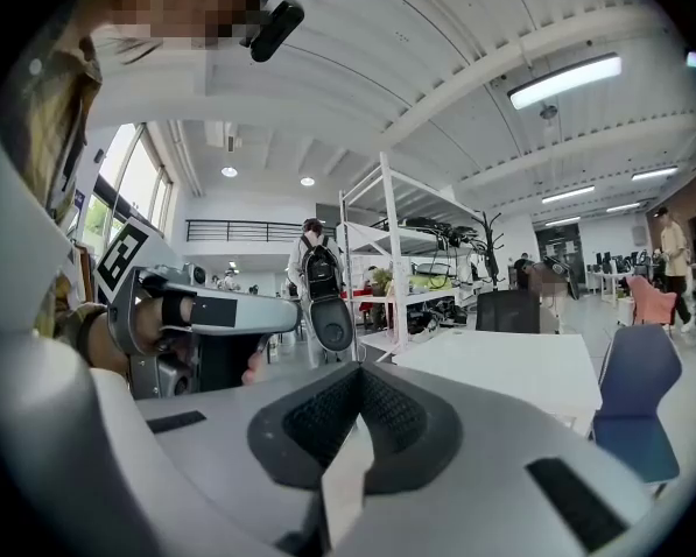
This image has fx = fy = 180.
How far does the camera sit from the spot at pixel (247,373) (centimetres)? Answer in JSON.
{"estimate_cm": 14.8}

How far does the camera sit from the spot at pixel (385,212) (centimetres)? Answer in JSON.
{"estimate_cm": 177.0}

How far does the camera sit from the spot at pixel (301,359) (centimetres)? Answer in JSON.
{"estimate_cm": 235.7}

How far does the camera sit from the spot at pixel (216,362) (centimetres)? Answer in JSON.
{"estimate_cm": 12.8}

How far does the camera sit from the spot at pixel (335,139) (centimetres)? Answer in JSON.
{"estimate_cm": 166.2}

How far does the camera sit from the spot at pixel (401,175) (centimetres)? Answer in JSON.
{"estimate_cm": 110.9}

